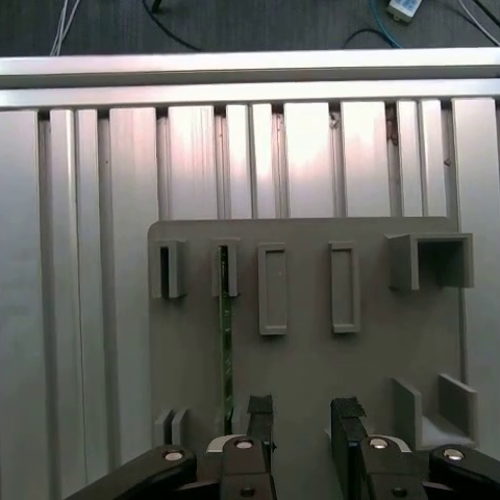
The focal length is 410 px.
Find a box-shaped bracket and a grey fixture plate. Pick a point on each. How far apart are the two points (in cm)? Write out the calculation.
Box-shaped bracket: pixel (441, 255), depth: about 26.8 cm
Grey fixture plate: pixel (390, 333), depth: about 27.6 cm
Offset across the image: about 6.1 cm
Depth offset = 27.6 - 26.8 = 0.8 cm
Straight-line distance = sqrt(offset across the image^2 + depth offset^2) = sqrt(6.1^2 + 0.8^2) = 6.2 cm
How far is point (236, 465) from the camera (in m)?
0.101
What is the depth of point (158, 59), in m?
0.281
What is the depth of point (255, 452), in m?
0.107
